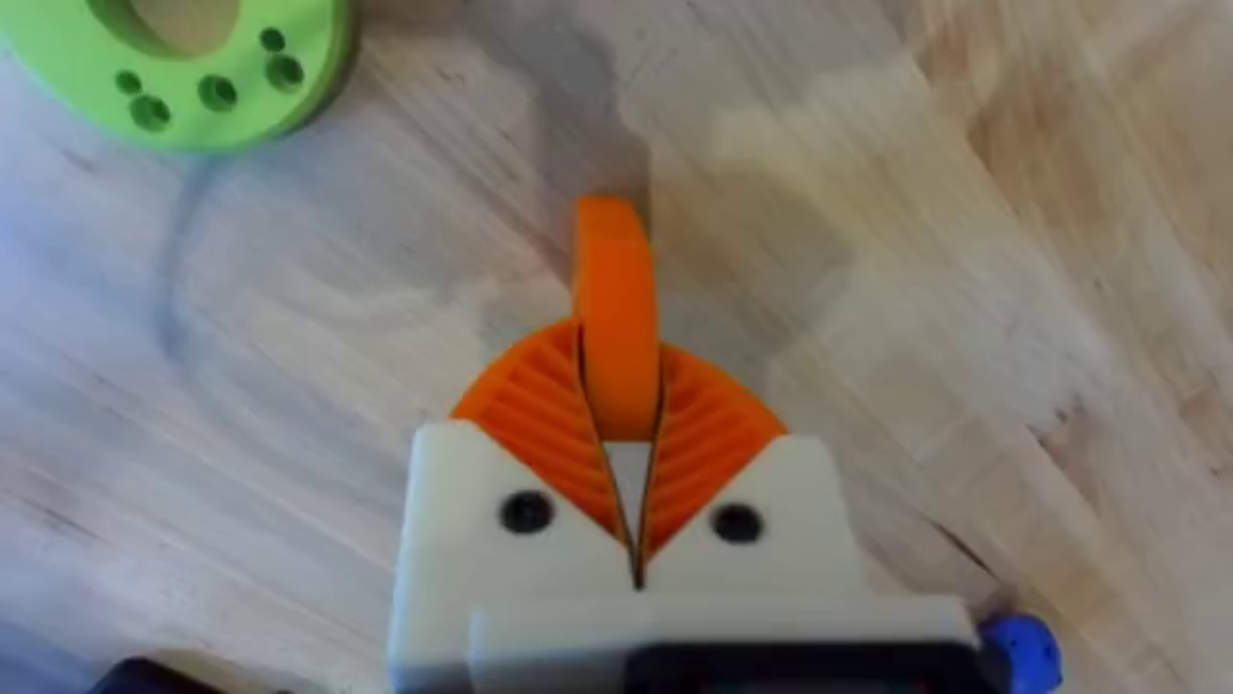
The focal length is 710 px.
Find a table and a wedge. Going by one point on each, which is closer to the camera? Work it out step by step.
Table: pixel (964, 230), depth ≈ 27.4 cm
Wedge: pixel (615, 317), depth ≈ 18.4 cm
Depths: 18.4 < 27.4
Closer: wedge
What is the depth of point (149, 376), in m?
0.245
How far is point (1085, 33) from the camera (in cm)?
24.8
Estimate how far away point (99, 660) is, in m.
0.291
